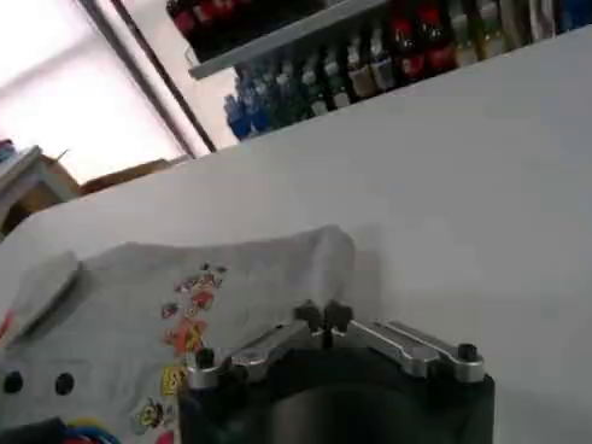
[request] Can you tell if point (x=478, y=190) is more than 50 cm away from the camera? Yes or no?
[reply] No.
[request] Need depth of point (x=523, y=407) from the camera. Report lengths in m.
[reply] Around 0.152 m.
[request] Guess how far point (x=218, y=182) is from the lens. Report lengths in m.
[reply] Around 0.422 m.
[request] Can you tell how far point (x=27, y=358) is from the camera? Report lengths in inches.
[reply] Around 12.3 in.
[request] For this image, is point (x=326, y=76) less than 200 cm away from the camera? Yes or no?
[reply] Yes.
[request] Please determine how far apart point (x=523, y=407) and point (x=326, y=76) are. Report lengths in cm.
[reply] Around 118.5 cm.
